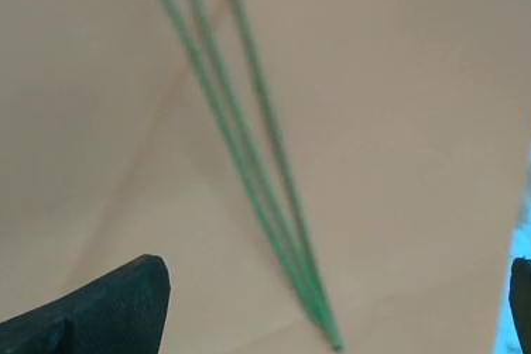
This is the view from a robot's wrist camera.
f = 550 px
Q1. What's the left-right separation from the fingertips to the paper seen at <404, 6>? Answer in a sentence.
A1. Seen from the wrist camera, the paper seen at <404, 6> is offset from the fingertips by 5.3 centimetres right.

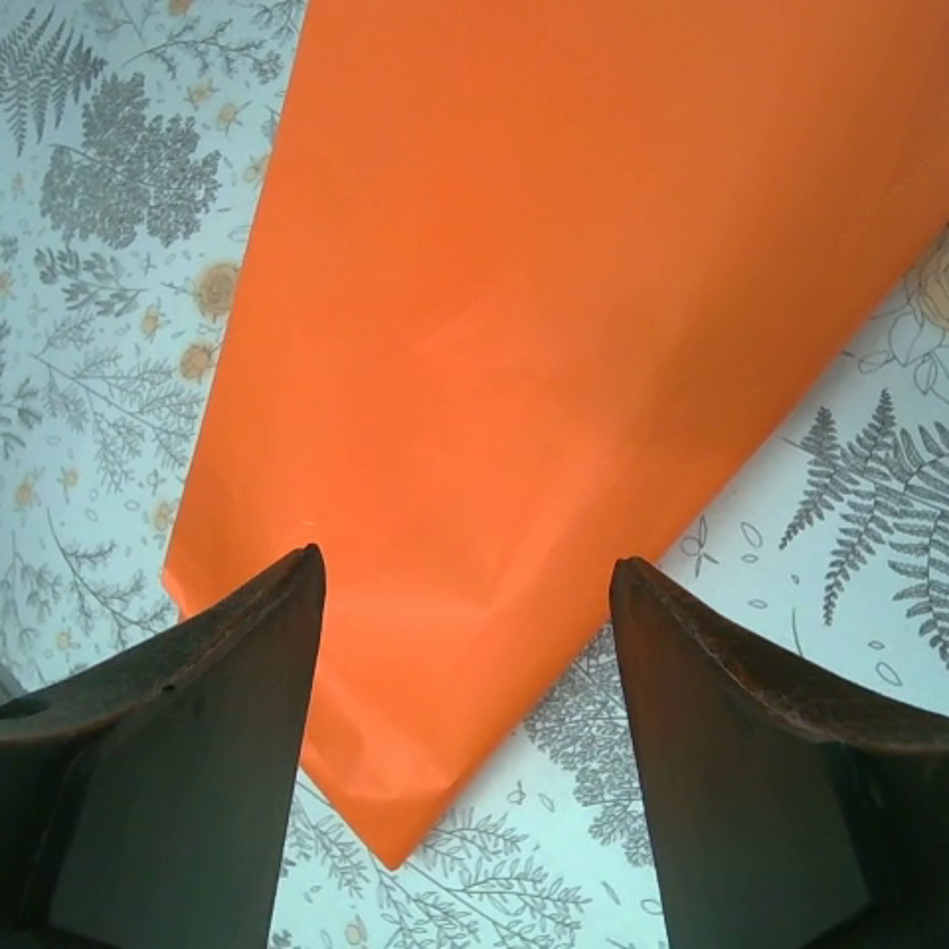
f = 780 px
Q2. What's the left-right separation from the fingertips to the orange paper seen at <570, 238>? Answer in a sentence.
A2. Seen from the wrist camera, the orange paper seen at <570, 238> is offset from the fingertips by 3.2 centimetres right.

